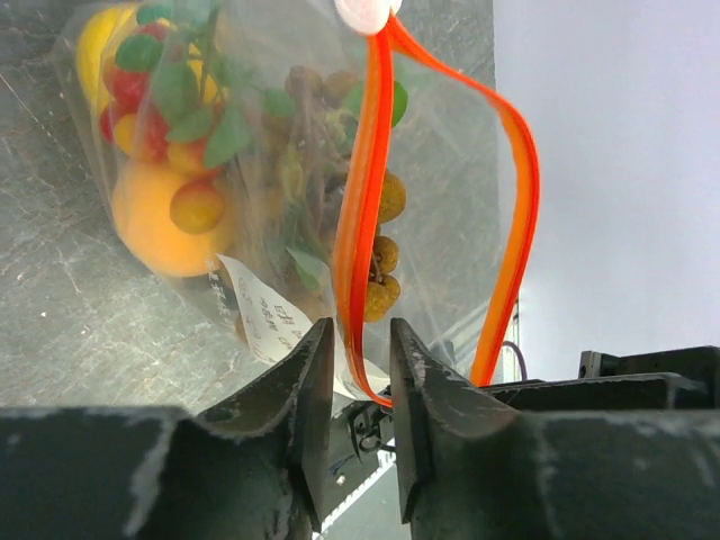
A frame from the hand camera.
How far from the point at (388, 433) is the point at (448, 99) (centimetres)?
roughly 41.7 centimetres
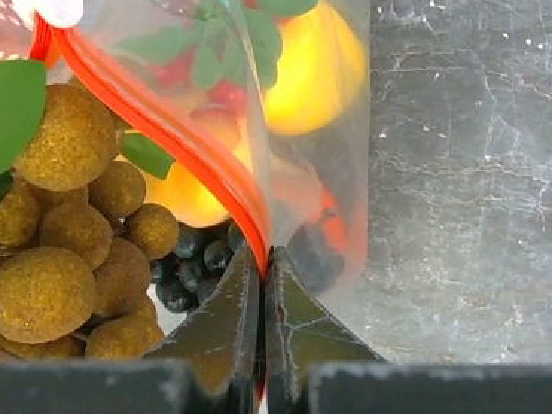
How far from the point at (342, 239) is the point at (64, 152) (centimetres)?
roughly 24.2 centimetres
